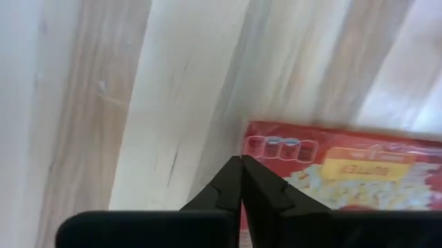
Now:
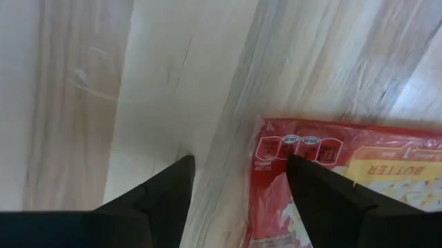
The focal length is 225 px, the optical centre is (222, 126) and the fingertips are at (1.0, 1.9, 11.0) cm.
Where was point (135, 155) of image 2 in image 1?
[141, 153]
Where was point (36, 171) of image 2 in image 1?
[58, 167]
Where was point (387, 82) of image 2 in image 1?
[354, 93]
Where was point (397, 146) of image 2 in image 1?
[364, 148]
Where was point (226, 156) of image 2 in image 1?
[218, 153]
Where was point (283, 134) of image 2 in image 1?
[267, 135]
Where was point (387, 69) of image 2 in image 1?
[352, 79]
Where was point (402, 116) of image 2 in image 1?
[367, 123]
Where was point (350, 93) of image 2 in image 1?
[322, 102]
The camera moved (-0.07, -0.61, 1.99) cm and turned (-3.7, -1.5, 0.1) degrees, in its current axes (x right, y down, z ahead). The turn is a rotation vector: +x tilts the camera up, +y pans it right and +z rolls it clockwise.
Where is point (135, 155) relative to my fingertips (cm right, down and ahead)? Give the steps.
Same point in image 1: (141, 153)
Lens distortion: small
Corrected for the turn = (141, 153) rotated by (3.7, 1.5, -0.1) degrees = (148, 138)
Disparity in y = 138 − 155 = -17 px
Pixels from centre = 138 − 126 = 12 px
Depth = (focal length × move down − pixels from centre × move ahead) ÷ disparity = (225 × (-0.61) − 12 × 1.99) ÷ (-17) = (-137.25 − 23.88) ÷ (-17) = -161.13 ÷ (-17) = 9.5 cm
Right of the camera = (x − centre x) × depth ÷ focal length = (135 − 222) × 9.5 ÷ 225 = -3.7 cm
Down from the camera = (y − centre y) × depth ÷ focal length = (155 − 126) × 9.5 ÷ 225 = 1.2 cm
Offset = (right, down, depth) − fingertips = (-3.7, 1.2, 9.5) − (1.0, 1.9, 11.0) = (-4.7, -0.7, -1.5) cm
Would closing now pinch that exact spot? maybe
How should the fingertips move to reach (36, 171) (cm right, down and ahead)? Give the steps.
Same point in image 1: (58, 167)
Lens distortion: small
Corrected for the turn = (58, 167) rotated by (3.7, 1.5, -0.1) degrees = (68, 152)
Disparity in x = 68 − 36 = 32 px
Pixels from centre = 68 − 222 = -154 px
Depth = (focal length × move right − pixels from centre × move ahead) ÷ disparity = (225 × (-0.07) − (-154) × 1.99) ÷ 32 = (-15.75 − (-306.46)) ÷ 32 = 290.71 ÷ 32 = 9.1 cm
Right of the camera = (x − centre x) × depth ÷ focal length = (36 − 222) × 9.1 ÷ 225 = -7.5 cm
Down from the camera = (y − centre y) × depth ÷ focal length = (171 − 126) × 9.1 ÷ 225 = 1.8 cm
Offset = (right, down, depth) − fingertips = (-7.5, 1.8, 9.1) − (1.0, 1.9, 11.0) = (-8.5, -0.1, -1.9) cm
Would closing now pinch that exact spot? no
